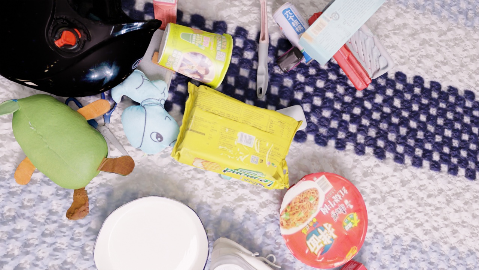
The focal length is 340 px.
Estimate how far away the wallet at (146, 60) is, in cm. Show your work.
Edges: (164, 30), (143, 72)
Real size ≈ 9.5 cm
Size in pixels = √((164 − 143)² + (72 − 30)²) = 47 px
Distance = focal length × real size / size in pixels = 340 × 9.5 / 47 = 68.7 cm
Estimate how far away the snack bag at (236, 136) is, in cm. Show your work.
Edges: (181, 120), (287, 152)
Real size ≈ 21.8 cm
Size in pixels = √((287 − 181)² + (152 − 120)²) = 111 px
Distance = focal length × real size / size in pixels = 340 × 21.8 / 111 = 66.8 cm
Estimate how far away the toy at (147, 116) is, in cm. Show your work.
Edges: (132, 72), (161, 151)
Real size ≈ 16.5 cm
Size in pixels = √((161 − 132)² + (151 − 72)²) = 84 px
Distance = focal length × real size / size in pixels = 340 × 16.5 / 84 = 66.8 cm
